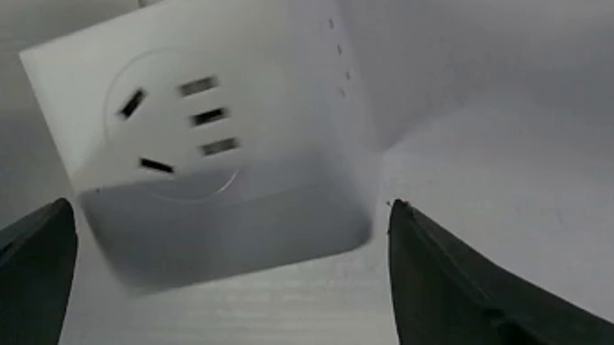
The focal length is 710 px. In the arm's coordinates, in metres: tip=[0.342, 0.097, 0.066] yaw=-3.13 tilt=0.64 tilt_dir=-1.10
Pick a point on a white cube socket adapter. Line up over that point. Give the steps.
White cube socket adapter: pixel (212, 128)
Where the gripper would land: (228, 220)
Offset right in the image ~ -0.001 m
Offset up in the image ~ 0.023 m
Image right, in the arm's axes = (cos(yaw), sin(yaw)) = (cos(-3.13), sin(-3.13)) = (-1.000, -0.012)
Image up, in the arm's axes = (-sin(yaw), cos(yaw)) = (0.012, -1.000)
Move = offset right * image right + offset up * image up = -0.001 * (-1.000, -0.012) + 0.023 * (0.012, -1.000) = (0.001, -0.023) m
Target = tip + move = (0.342, 0.097) + (0.001, -0.023) = (0.343, 0.074) m
Distance to move = sqrt(0.001**2 + (-0.023)**2) = 0.023 m
Lined up before the move (within 0.02 m)? 0.023 >= 0.02, so no
